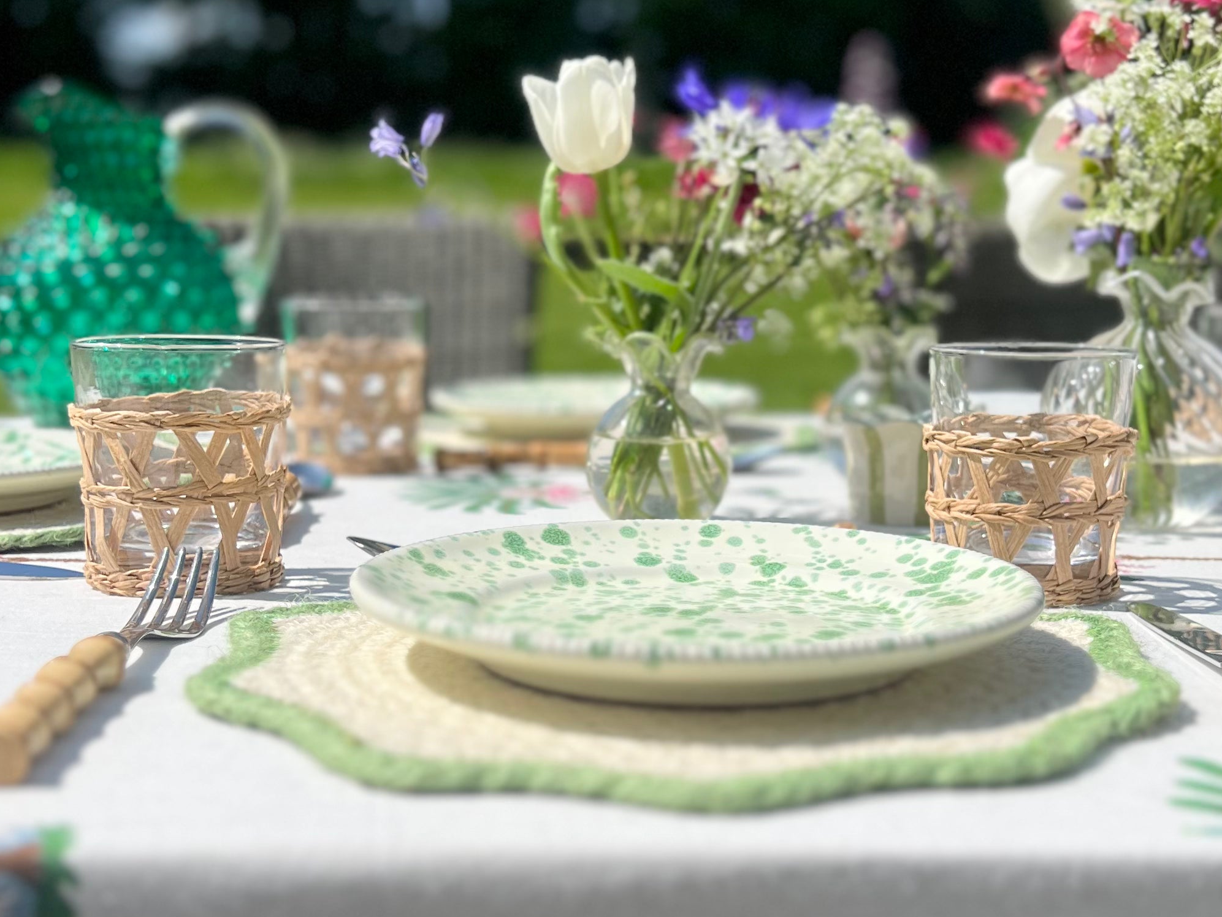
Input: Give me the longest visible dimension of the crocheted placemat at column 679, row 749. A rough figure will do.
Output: 36 centimeters
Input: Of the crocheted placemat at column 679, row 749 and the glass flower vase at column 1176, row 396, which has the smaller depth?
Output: the crocheted placemat
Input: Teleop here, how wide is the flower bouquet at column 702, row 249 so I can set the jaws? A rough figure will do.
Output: 18 centimeters
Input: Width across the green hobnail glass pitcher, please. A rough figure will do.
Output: 20 centimeters
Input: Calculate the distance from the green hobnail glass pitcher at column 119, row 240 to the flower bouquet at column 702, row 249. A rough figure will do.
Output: 41 centimeters
